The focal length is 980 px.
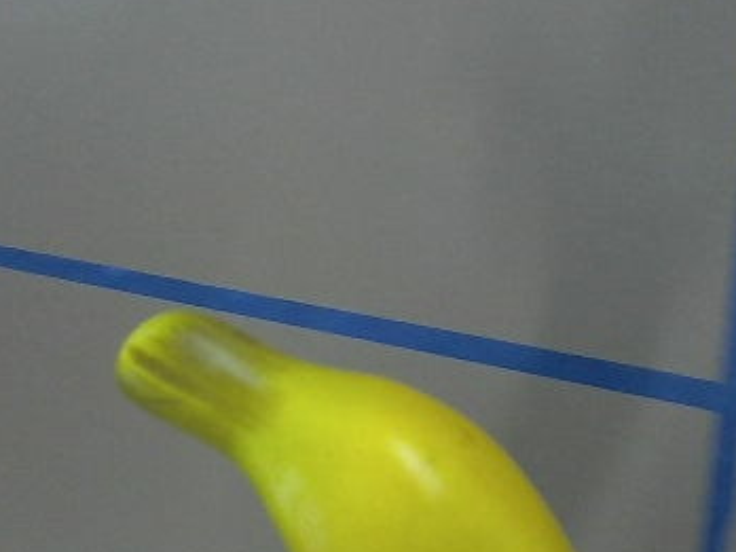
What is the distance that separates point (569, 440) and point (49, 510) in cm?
24.5

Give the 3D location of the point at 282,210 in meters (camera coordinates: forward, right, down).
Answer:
(0.416, -0.036, -0.028)

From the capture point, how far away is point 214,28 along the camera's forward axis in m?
0.442

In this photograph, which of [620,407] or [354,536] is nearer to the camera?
[354,536]

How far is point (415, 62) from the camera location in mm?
395

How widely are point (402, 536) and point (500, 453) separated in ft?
0.069

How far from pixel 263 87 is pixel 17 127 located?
0.141m

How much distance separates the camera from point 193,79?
1.459ft

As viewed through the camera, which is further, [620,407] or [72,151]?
[72,151]

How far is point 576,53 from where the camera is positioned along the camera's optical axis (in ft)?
1.197

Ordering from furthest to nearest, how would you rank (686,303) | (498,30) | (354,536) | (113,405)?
(113,405) → (498,30) → (686,303) → (354,536)

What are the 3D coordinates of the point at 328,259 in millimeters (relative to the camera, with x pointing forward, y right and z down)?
(403, -16, -7)

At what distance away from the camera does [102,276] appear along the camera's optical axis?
0.455 meters

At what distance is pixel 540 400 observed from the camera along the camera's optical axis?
1.171ft

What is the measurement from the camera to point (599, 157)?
1.170 feet

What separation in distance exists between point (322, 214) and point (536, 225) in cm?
9.2

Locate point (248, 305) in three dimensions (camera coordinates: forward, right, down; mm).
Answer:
(418, -50, 12)

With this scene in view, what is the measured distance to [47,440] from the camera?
45.9 cm

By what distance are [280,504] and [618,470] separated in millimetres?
223

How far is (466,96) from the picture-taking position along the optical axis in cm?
38.3

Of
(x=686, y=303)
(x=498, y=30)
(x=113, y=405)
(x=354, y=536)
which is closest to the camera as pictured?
(x=354, y=536)
